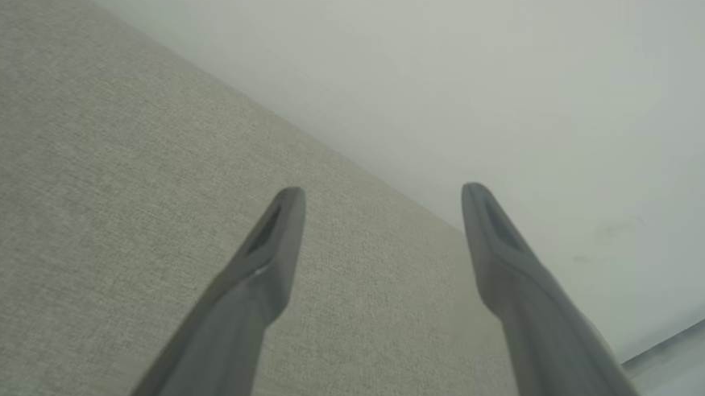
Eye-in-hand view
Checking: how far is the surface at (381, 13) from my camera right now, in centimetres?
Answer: The surface at (381, 13) sits about 52.7 centimetres away.
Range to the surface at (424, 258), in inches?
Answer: About 16.0 inches.
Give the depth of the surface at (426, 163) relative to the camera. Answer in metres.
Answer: It's about 0.675 metres away.
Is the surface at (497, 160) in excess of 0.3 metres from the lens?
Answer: Yes.
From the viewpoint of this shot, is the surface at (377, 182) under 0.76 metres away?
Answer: Yes.
